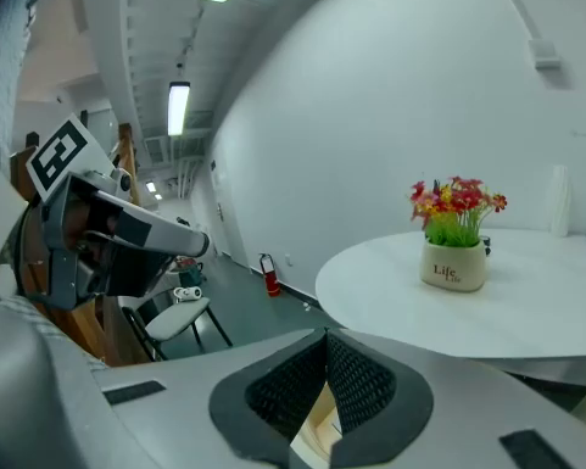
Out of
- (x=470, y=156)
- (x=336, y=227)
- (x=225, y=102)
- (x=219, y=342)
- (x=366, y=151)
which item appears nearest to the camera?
(x=470, y=156)

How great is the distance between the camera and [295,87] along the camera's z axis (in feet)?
3.448

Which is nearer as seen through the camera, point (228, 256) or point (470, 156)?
point (470, 156)

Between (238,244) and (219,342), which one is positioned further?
(238,244)

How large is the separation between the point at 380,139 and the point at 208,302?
136.7 cm

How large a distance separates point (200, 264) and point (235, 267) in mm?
618

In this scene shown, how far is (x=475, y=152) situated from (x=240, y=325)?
191.1 cm

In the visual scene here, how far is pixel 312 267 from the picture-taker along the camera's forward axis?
1.423 metres

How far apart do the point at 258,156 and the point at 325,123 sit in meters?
0.904

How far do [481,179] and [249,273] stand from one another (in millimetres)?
2877

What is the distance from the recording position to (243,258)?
302.7 cm

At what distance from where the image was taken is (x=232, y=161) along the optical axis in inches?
91.14

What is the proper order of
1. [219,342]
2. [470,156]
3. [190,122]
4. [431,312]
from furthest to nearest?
[190,122], [219,342], [470,156], [431,312]

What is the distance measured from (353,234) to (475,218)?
0.770 meters

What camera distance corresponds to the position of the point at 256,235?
7.312 feet

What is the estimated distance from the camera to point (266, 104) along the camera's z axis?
138.0 cm

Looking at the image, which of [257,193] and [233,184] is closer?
[257,193]

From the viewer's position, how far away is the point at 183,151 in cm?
363.3

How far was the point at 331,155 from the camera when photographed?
96.4 cm

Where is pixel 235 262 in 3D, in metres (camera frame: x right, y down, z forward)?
(-1.115, 0.532, 3.556)

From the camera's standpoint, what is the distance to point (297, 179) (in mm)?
1279

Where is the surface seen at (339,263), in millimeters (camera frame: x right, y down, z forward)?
(126, 81, 490)

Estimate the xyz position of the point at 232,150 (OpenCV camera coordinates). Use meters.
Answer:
(-0.786, -1.050, 2.233)
